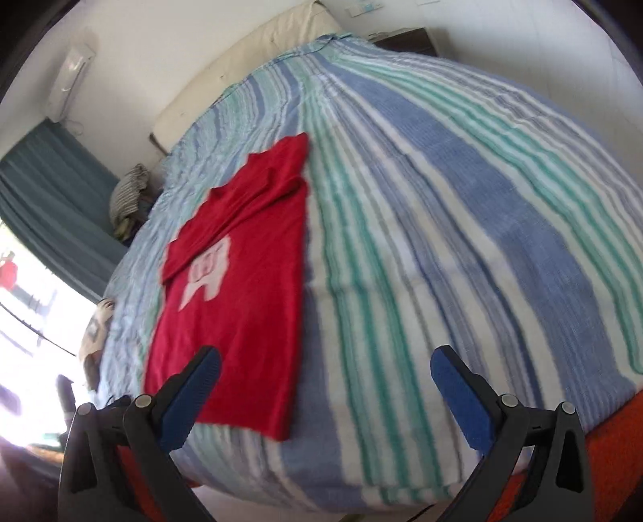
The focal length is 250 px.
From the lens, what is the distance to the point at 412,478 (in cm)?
11.2

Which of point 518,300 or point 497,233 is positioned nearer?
point 518,300

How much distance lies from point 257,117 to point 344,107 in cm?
79.1

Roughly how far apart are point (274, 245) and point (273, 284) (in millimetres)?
59

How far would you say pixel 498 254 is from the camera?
0.150 m

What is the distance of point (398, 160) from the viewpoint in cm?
25.7

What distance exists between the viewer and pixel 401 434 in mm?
133

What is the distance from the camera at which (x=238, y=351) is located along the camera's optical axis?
0.232 m

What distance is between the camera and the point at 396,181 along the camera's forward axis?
24.1cm

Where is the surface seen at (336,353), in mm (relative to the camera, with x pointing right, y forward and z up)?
(9, 185, -60)

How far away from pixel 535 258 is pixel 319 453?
0.703 feet

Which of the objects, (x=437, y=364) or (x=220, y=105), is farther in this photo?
(x=220, y=105)

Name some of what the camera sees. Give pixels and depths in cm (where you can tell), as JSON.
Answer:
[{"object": "bedspread", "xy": [442, 241], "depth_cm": 18.3}, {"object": "cream headboard", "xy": [249, 60]}, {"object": "dark nightstand", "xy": [406, 40]}]

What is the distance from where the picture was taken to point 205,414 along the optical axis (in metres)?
0.220

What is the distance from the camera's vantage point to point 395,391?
0.488ft

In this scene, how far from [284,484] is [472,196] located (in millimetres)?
295

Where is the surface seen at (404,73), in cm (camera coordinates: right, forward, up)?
(15.8, 35.9, 40.9)

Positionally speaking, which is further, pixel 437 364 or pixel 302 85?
pixel 302 85
